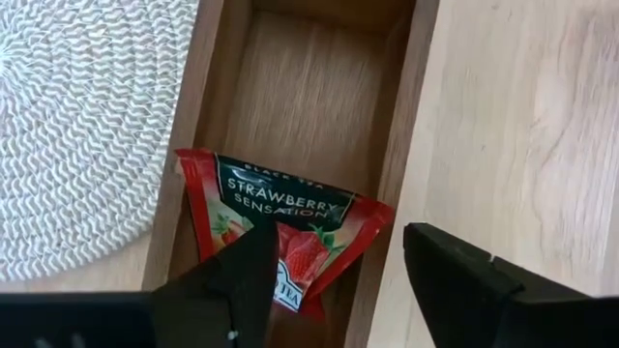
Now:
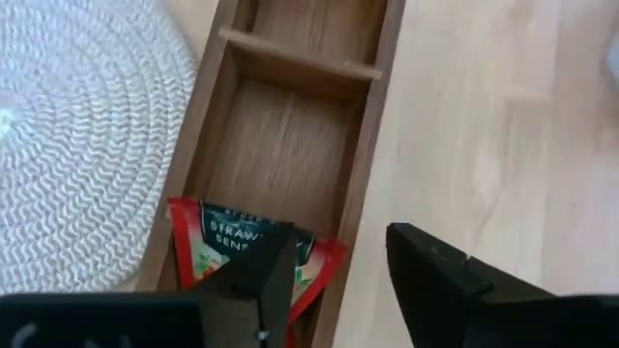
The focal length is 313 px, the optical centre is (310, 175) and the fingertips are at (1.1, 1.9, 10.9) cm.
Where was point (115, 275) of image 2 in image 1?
[134, 226]
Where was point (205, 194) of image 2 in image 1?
[221, 147]
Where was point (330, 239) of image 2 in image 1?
[368, 197]
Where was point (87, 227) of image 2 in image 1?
[100, 176]
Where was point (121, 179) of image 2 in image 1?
[130, 121]
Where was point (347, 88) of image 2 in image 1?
[381, 13]
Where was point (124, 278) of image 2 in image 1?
[144, 229]
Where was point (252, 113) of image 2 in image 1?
[270, 51]
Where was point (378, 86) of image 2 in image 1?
[426, 5]
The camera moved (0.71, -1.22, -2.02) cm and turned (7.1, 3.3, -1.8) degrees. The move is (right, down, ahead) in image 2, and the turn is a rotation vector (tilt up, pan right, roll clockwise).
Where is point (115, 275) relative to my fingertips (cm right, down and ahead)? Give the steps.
Match in image 1: (134, 226)
Lens distortion: small
Corrected for the turn = (134, 226) rotated by (-7.1, -3.3, 1.8) degrees = (102, 263)
Shift in x = 102 − 115 = -13 px
Pixels from centre = 102 − 310 = -208 px
Depth = (focal length × move right − pixels from centre × move ahead) / shift = (313 × 0.71 − (-208) × (-2.02)) / (-13) = (222.23 − 420.16) / (-13) = -197.93 / (-13) = 15.2 cm
Right of the camera ≈ -9.6 cm
Down from the camera ≈ 5.0 cm
From the fingertips = (right, down, depth) − fingertips = (-9.6, 5.0, 15.2) − (1.1, 1.9, 10.9) = (-10.7, 3.1, 4.3) cm
Between the fingers? no
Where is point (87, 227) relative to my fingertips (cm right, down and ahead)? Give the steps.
Match in image 1: (100, 176)
Lens distortion: small, but the shift is too small to rely on once the turn is undone
Depth by eye ≈ 15.9 cm
Right of the camera ≈ -11.5 cm
Down from the camera ≈ 2.7 cm
From the fingertips = (right, down, depth) − fingertips = (-11.5, 2.7, 15.9) − (1.1, 1.9, 10.9) = (-12.6, 0.8, 5.0) cm
Between the fingers? no
